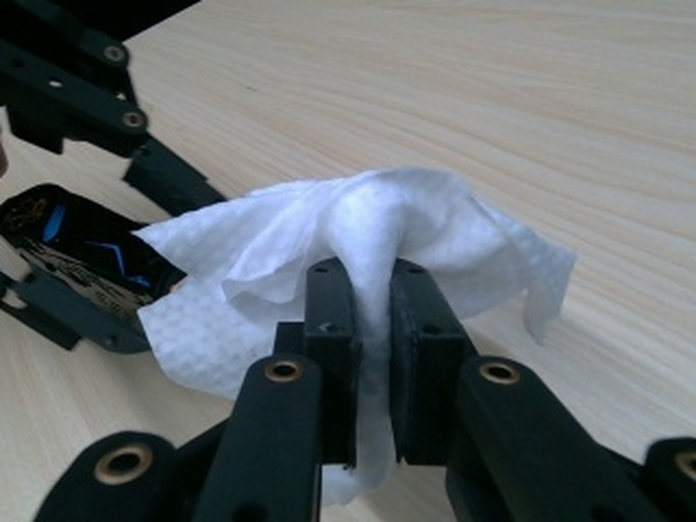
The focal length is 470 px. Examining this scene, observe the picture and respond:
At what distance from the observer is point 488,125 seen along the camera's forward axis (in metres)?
0.251

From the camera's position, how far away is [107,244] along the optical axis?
0.143 metres

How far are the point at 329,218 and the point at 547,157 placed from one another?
0.163 m

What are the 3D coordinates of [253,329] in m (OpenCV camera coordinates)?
(-0.021, 0.015, 0.104)

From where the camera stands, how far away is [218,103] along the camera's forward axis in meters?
0.329

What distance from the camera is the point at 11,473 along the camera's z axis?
16.6cm

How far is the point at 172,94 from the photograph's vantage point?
1.160 feet

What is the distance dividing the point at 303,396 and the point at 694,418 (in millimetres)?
135

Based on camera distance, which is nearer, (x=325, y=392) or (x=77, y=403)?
(x=325, y=392)

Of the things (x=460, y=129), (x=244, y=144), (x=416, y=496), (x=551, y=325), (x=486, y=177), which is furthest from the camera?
(x=244, y=144)

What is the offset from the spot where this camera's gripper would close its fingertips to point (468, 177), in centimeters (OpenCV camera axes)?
(5.5, -4.6, 11.4)

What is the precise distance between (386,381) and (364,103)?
0.232m

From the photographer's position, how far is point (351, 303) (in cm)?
8.4

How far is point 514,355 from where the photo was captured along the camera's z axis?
16.4 cm

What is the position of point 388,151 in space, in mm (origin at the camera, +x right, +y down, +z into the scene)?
(21, -58, 253)

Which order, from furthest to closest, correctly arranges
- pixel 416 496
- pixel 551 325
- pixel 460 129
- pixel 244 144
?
1. pixel 244 144
2. pixel 460 129
3. pixel 551 325
4. pixel 416 496

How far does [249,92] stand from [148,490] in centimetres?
31.9

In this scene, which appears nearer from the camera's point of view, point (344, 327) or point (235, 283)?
point (344, 327)

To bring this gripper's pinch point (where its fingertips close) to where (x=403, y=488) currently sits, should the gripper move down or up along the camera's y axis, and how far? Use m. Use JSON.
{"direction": "down", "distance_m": 0.060}

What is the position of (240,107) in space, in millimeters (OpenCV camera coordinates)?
(-74, -105, 318)

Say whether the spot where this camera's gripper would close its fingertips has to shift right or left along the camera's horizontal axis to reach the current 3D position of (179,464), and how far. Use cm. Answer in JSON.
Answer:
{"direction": "left", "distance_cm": 2.1}

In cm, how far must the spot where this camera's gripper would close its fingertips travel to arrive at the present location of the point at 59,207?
10.4

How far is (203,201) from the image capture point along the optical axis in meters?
0.151

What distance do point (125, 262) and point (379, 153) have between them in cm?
15.2

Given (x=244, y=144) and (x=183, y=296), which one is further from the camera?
(x=244, y=144)

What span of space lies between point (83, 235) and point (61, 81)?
4.7 centimetres

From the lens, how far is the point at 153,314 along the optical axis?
101 mm
